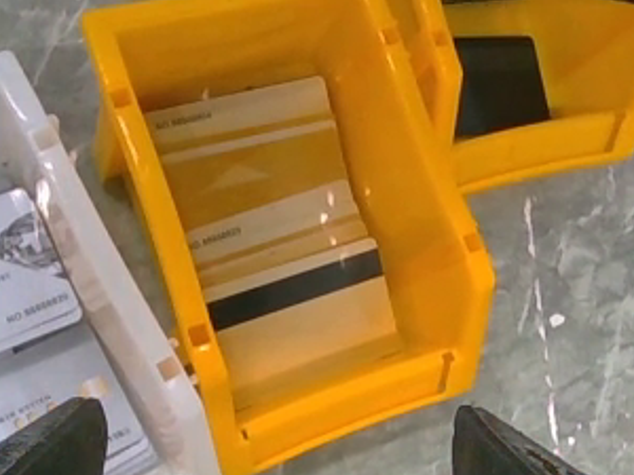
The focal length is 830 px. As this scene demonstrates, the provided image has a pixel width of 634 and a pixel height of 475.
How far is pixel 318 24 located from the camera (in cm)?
35.2

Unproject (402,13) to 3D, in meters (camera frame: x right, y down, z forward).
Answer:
(0.036, -0.094, 0.361)

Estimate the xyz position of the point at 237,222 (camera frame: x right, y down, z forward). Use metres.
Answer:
(-0.034, -0.006, 0.358)

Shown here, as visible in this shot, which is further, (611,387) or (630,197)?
(630,197)

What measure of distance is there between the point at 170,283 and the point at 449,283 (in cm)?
11.5

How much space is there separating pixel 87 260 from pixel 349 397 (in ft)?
0.383

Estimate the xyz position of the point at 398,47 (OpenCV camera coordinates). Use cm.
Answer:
(3.2, -7.4, 33.6)

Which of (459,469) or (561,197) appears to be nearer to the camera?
(459,469)

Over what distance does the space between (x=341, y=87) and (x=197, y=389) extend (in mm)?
158

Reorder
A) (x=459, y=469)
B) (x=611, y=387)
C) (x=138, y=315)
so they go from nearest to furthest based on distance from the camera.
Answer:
1. (x=459, y=469)
2. (x=138, y=315)
3. (x=611, y=387)

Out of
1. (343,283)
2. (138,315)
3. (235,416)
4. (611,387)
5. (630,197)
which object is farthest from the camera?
(630,197)

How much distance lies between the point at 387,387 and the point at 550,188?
162 mm

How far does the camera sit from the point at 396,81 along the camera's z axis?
33.3 cm

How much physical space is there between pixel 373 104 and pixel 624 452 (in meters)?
0.216

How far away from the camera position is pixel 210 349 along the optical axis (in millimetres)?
281

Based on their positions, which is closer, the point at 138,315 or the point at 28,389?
the point at 138,315

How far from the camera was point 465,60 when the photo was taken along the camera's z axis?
43.6 cm

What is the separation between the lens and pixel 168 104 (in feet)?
1.178

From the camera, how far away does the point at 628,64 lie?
1.303ft

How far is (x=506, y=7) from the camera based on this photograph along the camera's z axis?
1.487 ft

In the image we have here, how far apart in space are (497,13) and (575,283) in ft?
0.486

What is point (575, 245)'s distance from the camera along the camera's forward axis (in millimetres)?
433

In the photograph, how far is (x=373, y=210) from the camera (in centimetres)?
37.5
